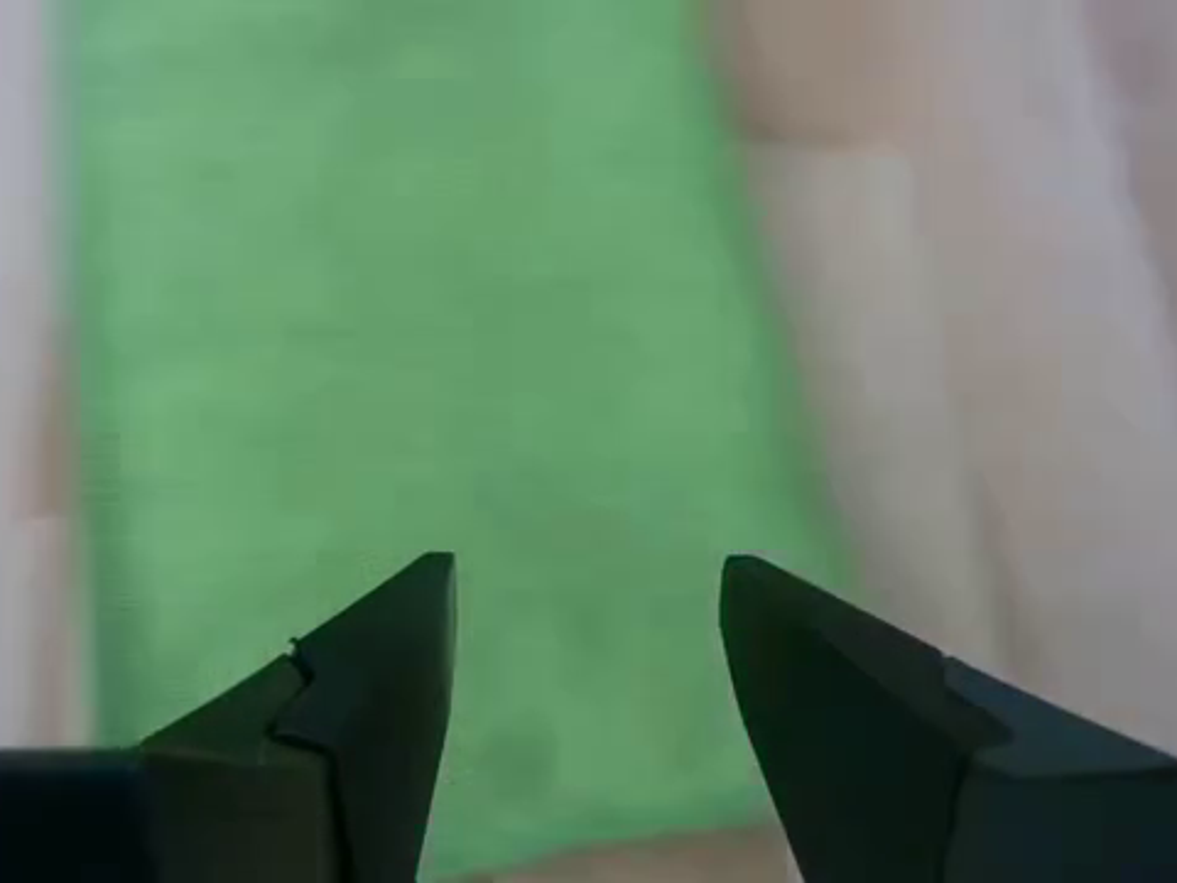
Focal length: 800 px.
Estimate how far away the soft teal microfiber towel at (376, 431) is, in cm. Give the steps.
Physical size ~ 15.3 cm
Opposite edges: (85, 445), (800, 411)
Size in pixels = sqrt((800 - 85)**2 + (445 - 411)**2) = 716 px
Distance = focal length * physical size / size in pixels = 800 * 15.3 / 716 = 17.1 cm
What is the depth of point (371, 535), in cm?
16.3
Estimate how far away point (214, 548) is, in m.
0.164
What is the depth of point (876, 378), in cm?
16.5
